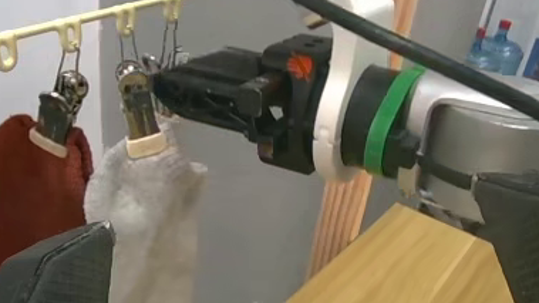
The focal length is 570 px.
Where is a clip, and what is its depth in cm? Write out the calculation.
Pixel: (67, 107)
Endpoints: (42, 93), (80, 106)
Size in the image = sqrt((80 - 42)^2 + (106 - 93)^2) = 40 px
True size: about 1.9 cm
Distance from the camera = focal length * true size / size in the image = 570 * 1.9 / 40 = 27.1 cm
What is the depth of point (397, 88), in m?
0.23
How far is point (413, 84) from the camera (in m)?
0.23
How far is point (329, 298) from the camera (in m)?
0.50
